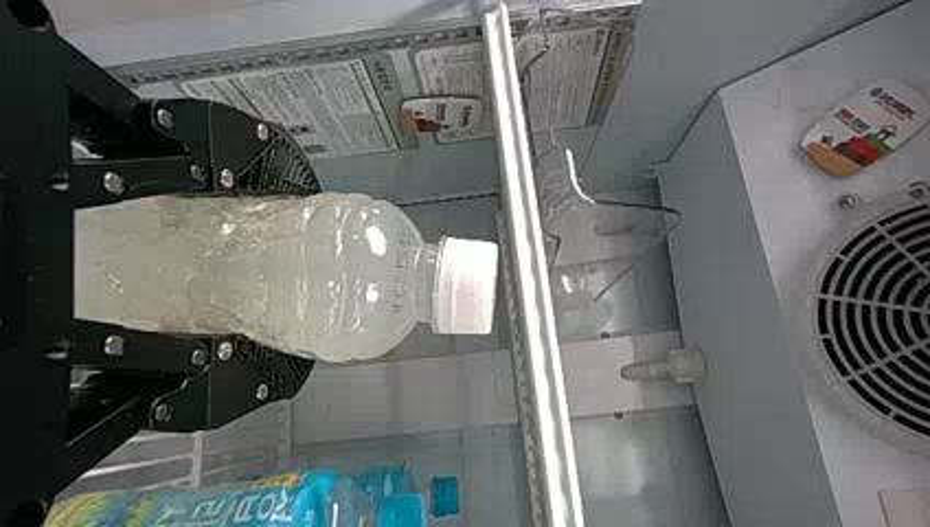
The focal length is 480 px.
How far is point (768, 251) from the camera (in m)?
0.372
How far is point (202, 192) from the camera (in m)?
0.121
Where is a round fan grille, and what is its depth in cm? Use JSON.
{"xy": [882, 317], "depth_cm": 31.2}
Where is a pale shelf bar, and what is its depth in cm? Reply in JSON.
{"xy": [534, 275], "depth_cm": 23.5}
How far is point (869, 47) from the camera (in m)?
0.359
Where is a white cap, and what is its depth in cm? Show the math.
Position in the image: (466, 286)
Endpoints: (461, 332), (467, 240)
Size in the image = √((467 - 461)² + (332 - 240)²) = 92 px
Actual size ≈ 2.8 cm
Distance from the camera = focal length × actual size / size in the image = 480 × 2.8 / 92 = 14.6 cm
